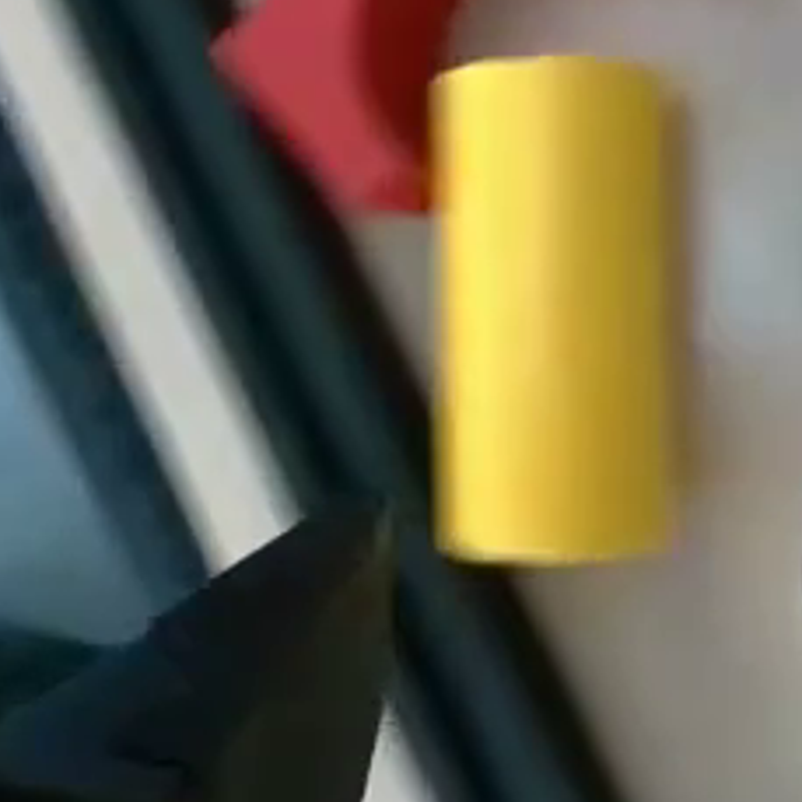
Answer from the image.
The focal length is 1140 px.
[request] Measure the width of the yellow block @ (555, 306) from the image. Measure in cm. No need to be exact.
[reply] 3 cm
[request] Measure the yellow block @ (555, 306) for me, longest side. Measure in cm. No need to be exact.
[reply] 6 cm
[request] Work out how far the yellow block @ (555, 306) is from the camera's viewpoint. Measure in cm. No need to be exact.
[reply] 14 cm
